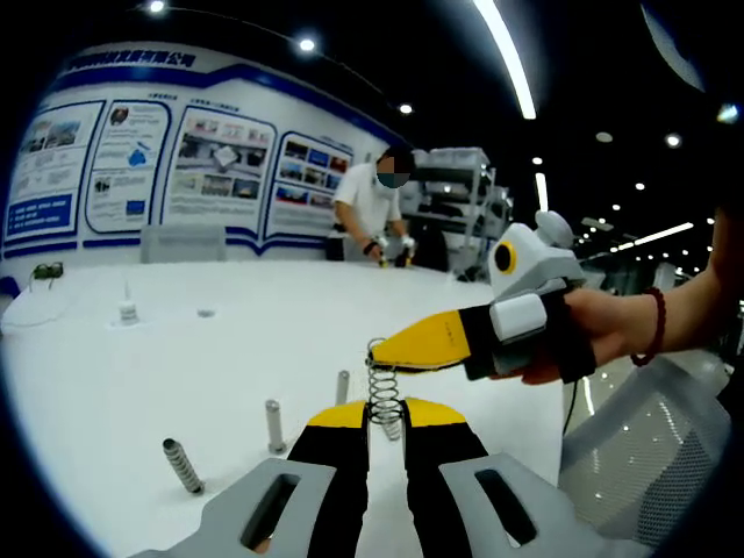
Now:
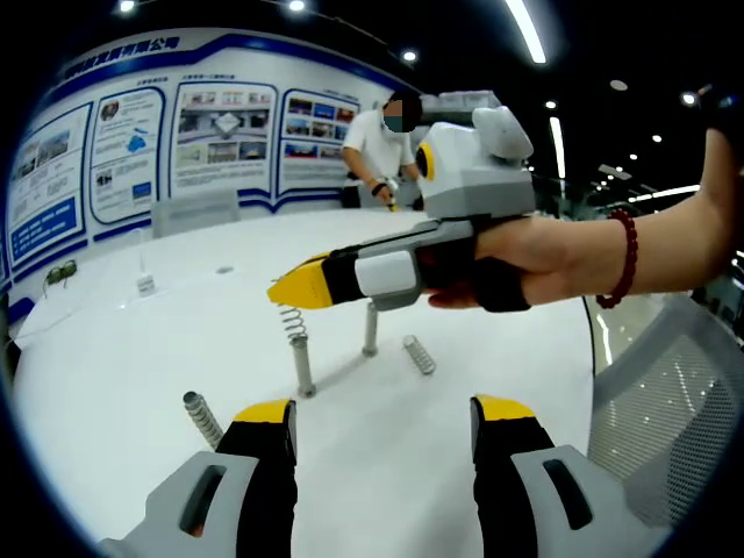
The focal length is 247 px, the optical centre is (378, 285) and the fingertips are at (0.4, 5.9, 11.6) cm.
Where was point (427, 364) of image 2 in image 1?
[394, 430]
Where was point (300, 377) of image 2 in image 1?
[271, 434]
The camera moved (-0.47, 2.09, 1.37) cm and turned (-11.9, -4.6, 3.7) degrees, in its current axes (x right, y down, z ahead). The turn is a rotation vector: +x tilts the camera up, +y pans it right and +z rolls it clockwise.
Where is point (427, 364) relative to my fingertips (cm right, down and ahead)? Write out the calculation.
In image 1: (394, 430)
Lens distortion: too large to triangulate
Depth ~ 23.4 cm
Right of the camera ~ 4.9 cm
Down from the camera ~ 7.9 cm
Offset = (right, down, depth) - fingertips = (4.9, 7.9, 23.4) - (0.4, 5.9, 11.6) = (4.5, 2.0, 11.8) cm
Is that point where the fingertips would close? no
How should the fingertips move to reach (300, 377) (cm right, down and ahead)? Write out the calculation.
In image 1: (271, 434)
Lens distortion: too large to triangulate
Depth ~ 18.3 cm
Right of the camera ~ -6.3 cm
Down from the camera ~ 7.5 cm
Offset = (right, down, depth) - fingertips = (-6.3, 7.5, 18.3) - (0.4, 5.9, 11.6) = (-6.7, 1.6, 6.7) cm
Is that point where the fingertips would close? no
